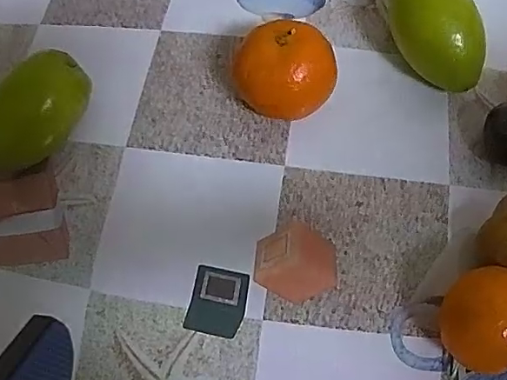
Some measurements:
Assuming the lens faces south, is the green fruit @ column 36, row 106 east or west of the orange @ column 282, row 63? East
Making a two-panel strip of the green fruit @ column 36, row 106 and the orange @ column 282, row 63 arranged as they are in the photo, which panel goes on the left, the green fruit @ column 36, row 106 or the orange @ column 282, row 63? The green fruit
